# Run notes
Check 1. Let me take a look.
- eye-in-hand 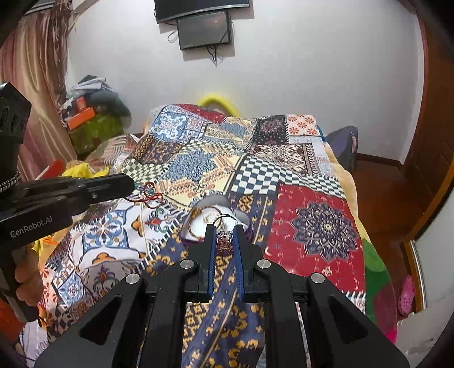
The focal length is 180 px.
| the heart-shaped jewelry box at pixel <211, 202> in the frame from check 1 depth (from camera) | 290 mm |
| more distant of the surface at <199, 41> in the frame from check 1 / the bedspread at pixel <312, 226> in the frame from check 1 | the surface at <199, 41> in the frame from check 1 |
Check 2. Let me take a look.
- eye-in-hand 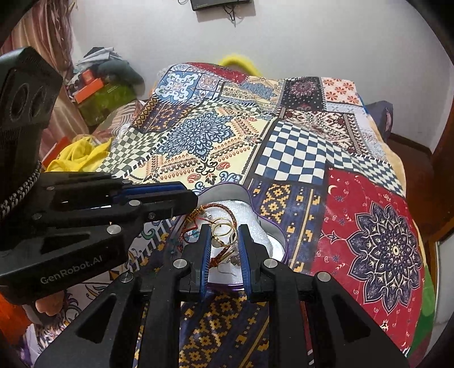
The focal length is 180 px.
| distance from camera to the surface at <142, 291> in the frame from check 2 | 62 mm |
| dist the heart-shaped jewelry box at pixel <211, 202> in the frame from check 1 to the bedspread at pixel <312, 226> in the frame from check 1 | 167 mm |
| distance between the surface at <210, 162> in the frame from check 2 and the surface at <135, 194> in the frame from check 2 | 135 mm |
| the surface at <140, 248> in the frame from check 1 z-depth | 243 mm |
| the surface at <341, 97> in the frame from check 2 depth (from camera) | 393 mm |
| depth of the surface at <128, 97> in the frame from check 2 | 1363 mm |
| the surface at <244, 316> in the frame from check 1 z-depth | 156 mm |
